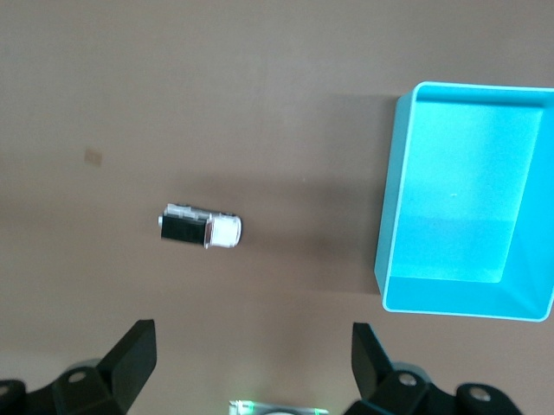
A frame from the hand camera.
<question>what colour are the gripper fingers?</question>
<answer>black</answer>
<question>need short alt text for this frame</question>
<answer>Robot gripper over a surface with a small black and white object and a blue bin.</answer>
<question>From this vantage point, how far off is the bin at <390, 217>? Tell me briefly.</question>
<answer>Close to 0.487 m.</answer>
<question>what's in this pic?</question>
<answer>A wrist-camera view of a plain greyish-brown surface with an empty blue bin on the right, a small black and white object near the middle, and two dark gripper fingers at the bottom edge.</answer>
